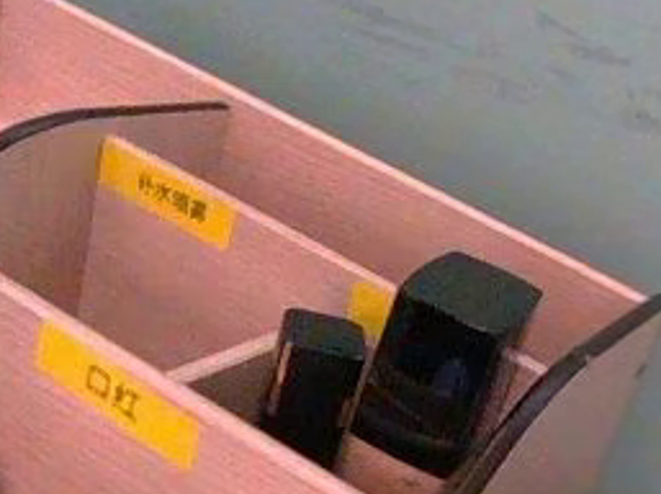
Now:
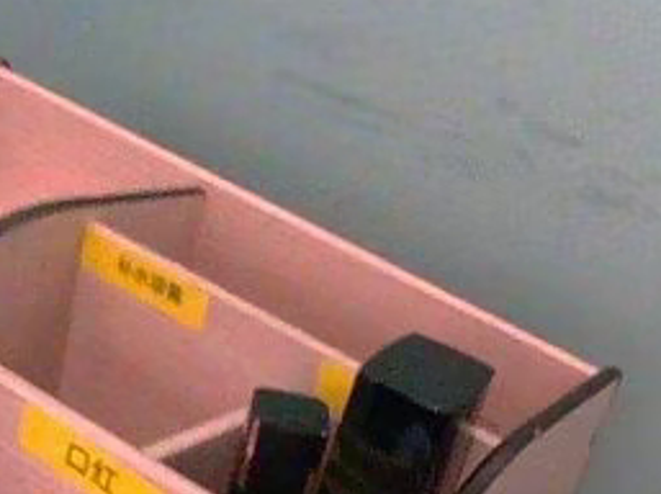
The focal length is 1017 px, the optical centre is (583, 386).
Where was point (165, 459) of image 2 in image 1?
[191, 383]
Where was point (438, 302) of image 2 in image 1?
[477, 224]
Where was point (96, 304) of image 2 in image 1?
[115, 221]
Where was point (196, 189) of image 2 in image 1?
[219, 103]
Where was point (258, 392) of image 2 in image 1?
[289, 313]
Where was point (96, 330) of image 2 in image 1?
[116, 251]
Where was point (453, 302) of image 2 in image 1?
[493, 225]
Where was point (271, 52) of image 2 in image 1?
out of view
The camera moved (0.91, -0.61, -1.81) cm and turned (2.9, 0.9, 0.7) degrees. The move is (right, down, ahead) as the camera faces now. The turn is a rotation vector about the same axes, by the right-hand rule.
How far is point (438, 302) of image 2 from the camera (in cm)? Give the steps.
Same point in image 1: (477, 224)
Lens distortion: small
Corrected for the turn = (477, 224) rotated by (-2.9, -0.9, -0.7) degrees = (460, 278)
Parallax in y = 278 - 302 = -24 px
Pixels from centre = 278 - 386 = -108 px
Depth = (focal length × move down - pixels from centre × move ahead) / parallax = (1017 × (-0.61) - (-108) × (-1.81)) / (-24) = (-620.37 - 195.48) / (-24) = -815.85 / (-24) = 34.0 cm
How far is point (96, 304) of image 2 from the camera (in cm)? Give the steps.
Same point in image 1: (115, 221)
Lens distortion: small
Corrected for the turn = (115, 221) rotated by (-2.9, -0.9, -0.7) degrees = (97, 278)
Parallax in y = 278 - 304 = -26 px
Pixels from centre = 278 - 386 = -108 px
Depth = (focal length × move down - pixels from centre × move ahead) / parallax = (1017 × (-0.61) - (-108) × (-1.81)) / (-26) = (-620.37 - 195.48) / (-26) = -815.85 / (-26) = 31.4 cm
